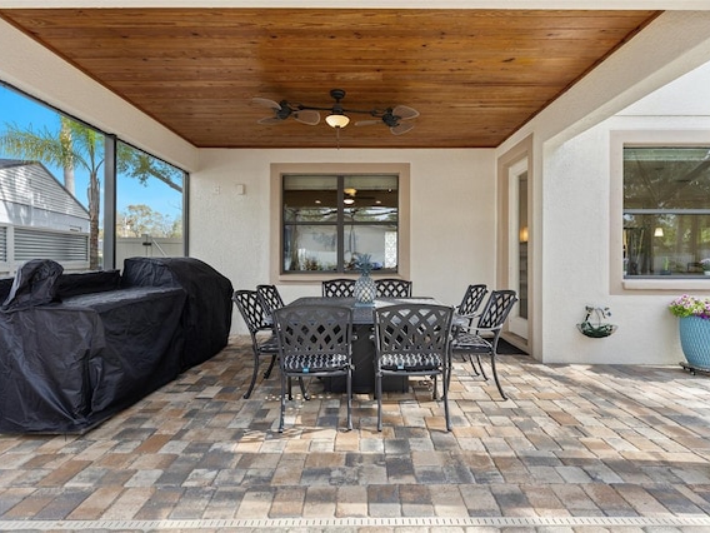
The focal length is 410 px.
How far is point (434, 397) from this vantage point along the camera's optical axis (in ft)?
11.5

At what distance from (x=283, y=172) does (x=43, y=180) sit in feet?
10.2

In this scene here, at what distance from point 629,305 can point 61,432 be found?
5.49 m

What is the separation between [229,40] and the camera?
10.4 feet

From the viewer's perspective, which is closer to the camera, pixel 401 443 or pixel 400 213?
pixel 401 443

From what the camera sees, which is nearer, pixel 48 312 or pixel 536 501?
pixel 536 501

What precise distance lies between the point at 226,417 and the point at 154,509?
1157 millimetres

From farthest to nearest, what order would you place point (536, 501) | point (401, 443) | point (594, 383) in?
point (594, 383) > point (401, 443) > point (536, 501)

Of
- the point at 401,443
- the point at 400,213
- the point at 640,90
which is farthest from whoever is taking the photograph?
the point at 400,213

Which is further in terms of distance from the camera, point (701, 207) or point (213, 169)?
point (213, 169)

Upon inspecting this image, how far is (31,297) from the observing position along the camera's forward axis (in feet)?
9.13

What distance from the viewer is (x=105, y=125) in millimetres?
4125

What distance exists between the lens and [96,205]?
4.42 meters

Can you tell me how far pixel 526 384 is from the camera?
3.93m

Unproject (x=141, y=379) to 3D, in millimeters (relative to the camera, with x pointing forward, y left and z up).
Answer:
(3426, 1747, -928)

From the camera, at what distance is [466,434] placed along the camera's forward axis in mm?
2799

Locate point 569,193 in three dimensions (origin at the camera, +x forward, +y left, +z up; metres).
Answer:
(4.71, -2.47, 0.84)

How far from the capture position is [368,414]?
319 centimetres

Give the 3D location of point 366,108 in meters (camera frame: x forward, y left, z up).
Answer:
(4.59, -0.13, 1.76)

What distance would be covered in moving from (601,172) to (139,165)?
18.2 ft

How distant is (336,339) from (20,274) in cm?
209

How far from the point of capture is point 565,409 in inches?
129

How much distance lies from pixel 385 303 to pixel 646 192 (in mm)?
3460
